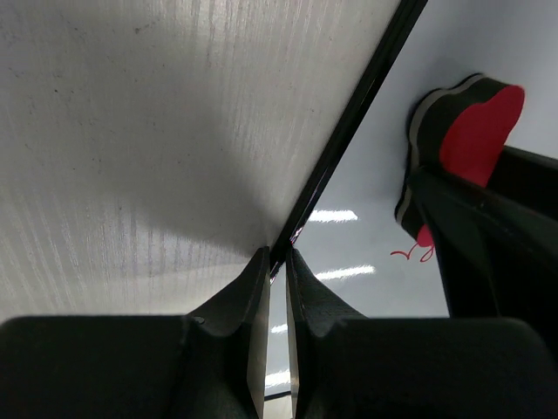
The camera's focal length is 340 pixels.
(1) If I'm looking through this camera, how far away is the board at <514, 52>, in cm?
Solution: 12 cm
